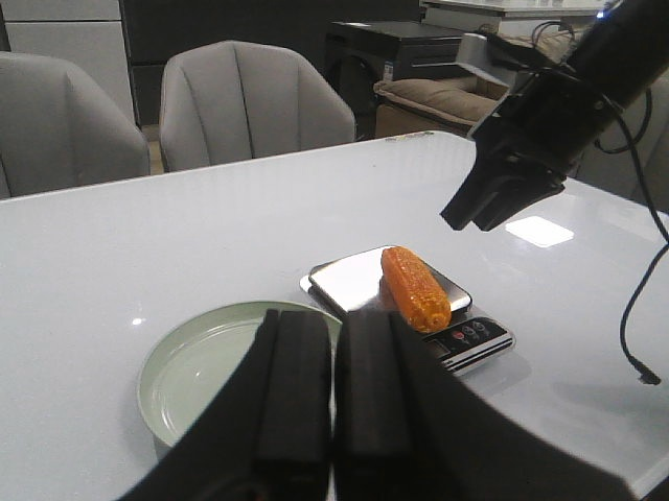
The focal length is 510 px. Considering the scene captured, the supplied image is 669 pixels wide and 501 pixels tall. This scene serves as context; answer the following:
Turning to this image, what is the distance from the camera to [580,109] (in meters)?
0.363

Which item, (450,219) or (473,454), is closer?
(473,454)

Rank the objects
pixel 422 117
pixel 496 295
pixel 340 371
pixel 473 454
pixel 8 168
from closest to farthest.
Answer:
pixel 473 454 → pixel 340 371 → pixel 496 295 → pixel 8 168 → pixel 422 117

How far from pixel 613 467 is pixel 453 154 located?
740mm

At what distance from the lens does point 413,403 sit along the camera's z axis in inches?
3.25

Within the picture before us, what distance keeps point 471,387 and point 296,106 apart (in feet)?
3.189

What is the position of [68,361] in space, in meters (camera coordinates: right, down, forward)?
(-0.252, 0.127, 0.489)

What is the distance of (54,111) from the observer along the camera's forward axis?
1.038 meters

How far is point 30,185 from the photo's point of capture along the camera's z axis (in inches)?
41.77

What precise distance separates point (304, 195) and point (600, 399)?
52.3cm

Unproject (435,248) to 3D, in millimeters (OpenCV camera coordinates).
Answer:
(138, 30, 708)

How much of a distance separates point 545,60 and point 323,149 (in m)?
0.703

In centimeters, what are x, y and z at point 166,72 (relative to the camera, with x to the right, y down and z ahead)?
(-38.6, -35.5, 118.1)

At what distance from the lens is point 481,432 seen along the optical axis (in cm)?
7.2

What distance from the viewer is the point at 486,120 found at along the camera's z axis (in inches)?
15.13

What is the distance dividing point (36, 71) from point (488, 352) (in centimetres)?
101.6

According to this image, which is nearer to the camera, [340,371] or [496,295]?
[340,371]

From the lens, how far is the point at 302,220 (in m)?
0.770

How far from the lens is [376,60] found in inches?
87.77

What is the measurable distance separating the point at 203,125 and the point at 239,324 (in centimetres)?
79.6

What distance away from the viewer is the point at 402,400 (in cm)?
8.7

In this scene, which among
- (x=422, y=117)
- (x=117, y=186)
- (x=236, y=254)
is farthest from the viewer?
(x=422, y=117)

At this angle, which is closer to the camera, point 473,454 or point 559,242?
point 473,454
